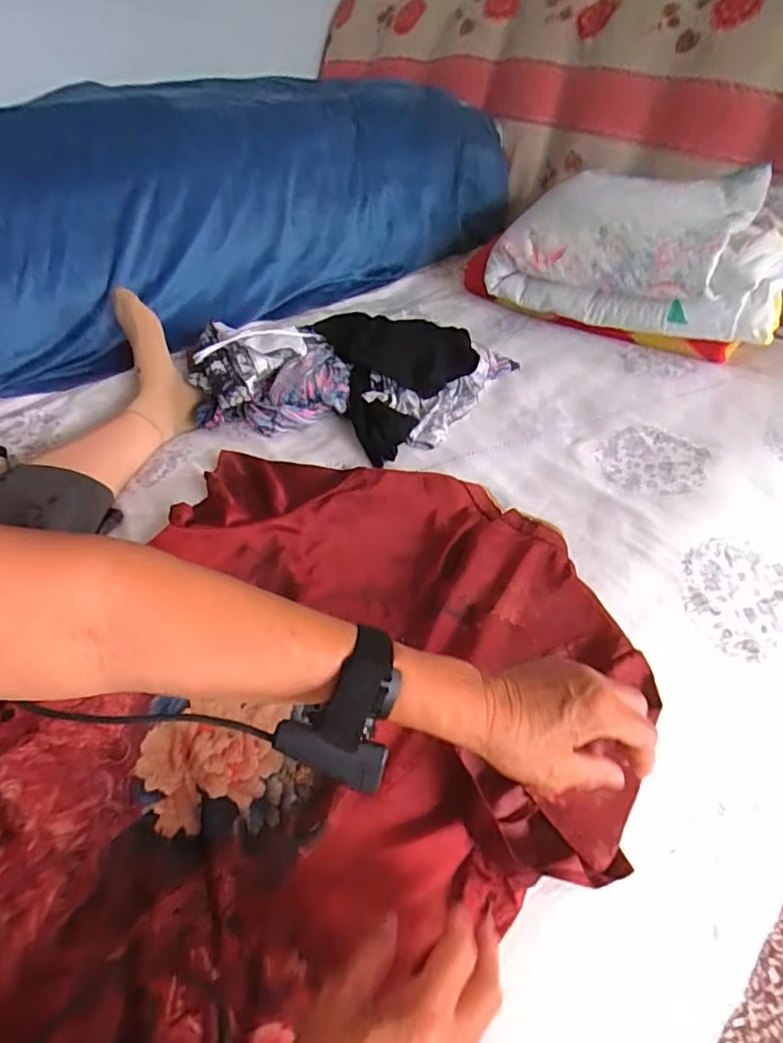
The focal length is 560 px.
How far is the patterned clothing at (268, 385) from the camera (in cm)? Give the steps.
Edges: (188, 379), (350, 379)
True size ≈ 23.4 cm
Size in pixels = 350 - 188 = 162 px
Depth = focal length × true size / size in pixels = 560 × 23.4 / 162 = 80.9 cm
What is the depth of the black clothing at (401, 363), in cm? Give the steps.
Edges: (334, 316), (393, 461)
True size ≈ 22.9 cm
Size in pixels = √((393 - 334)² + (461 - 316)²) = 157 px
Depth = focal length × true size / size in pixels = 560 × 22.9 / 157 = 81.7 cm
